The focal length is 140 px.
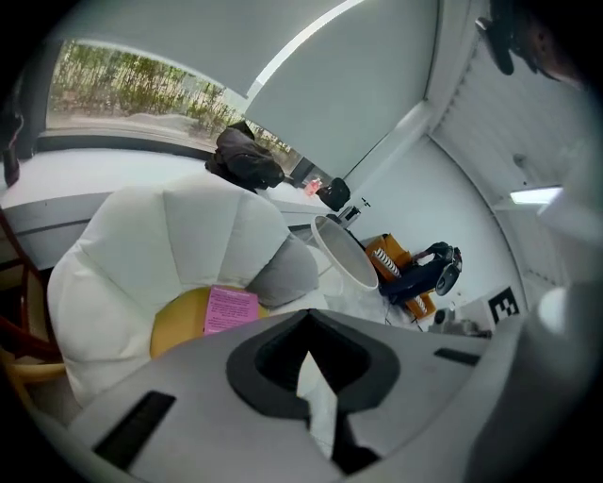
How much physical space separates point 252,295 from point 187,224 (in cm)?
31.8

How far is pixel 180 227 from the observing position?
1.088ft

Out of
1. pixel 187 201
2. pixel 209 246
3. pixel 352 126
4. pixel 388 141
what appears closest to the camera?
pixel 187 201

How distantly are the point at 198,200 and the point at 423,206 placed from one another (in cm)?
327.8

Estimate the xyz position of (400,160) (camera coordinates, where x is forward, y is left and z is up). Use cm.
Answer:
(229.9, -192.4, 159.3)

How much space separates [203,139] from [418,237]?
335.6 cm

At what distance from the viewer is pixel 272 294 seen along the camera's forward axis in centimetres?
54.0

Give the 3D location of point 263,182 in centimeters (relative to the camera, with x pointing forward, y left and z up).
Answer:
(71.4, 22.0, 31.1)

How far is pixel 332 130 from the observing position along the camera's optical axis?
0.938m

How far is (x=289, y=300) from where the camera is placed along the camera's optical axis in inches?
22.05

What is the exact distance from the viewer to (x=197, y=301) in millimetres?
376

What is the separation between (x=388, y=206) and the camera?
8.380 ft

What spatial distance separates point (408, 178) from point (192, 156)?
3.236 m

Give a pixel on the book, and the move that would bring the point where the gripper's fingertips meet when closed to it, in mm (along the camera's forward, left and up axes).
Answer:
[232,308], offset (280, 232, -160)

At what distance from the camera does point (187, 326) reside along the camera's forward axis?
1.002 ft

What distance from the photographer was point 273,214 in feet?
1.833

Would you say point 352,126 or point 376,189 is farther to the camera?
point 376,189

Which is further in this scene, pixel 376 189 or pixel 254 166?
pixel 376 189
